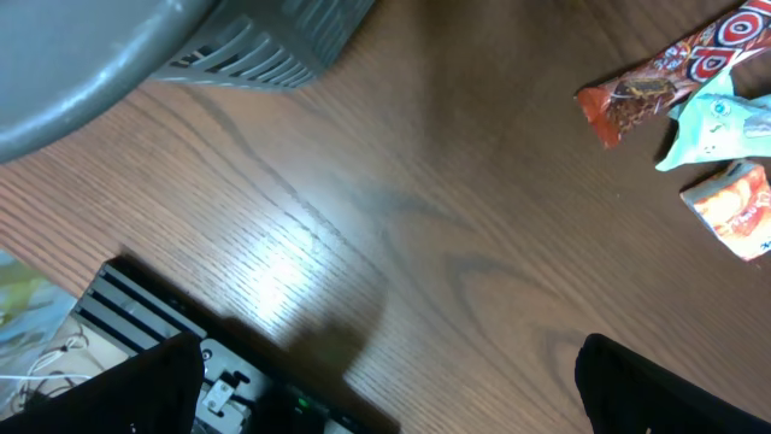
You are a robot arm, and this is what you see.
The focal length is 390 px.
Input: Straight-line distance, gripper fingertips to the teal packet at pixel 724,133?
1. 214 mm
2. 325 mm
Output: 2. 325 mm
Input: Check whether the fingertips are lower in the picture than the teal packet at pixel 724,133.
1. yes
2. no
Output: 1. yes
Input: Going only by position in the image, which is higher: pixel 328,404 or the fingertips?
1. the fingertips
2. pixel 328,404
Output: 1. the fingertips
